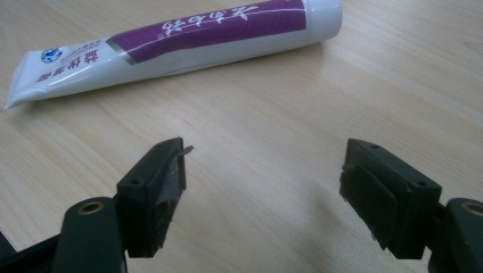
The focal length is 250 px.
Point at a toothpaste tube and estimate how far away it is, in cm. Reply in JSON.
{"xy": [205, 40], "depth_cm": 13.8}
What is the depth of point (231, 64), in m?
0.166
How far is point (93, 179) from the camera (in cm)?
13.1
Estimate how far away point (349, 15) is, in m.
0.186
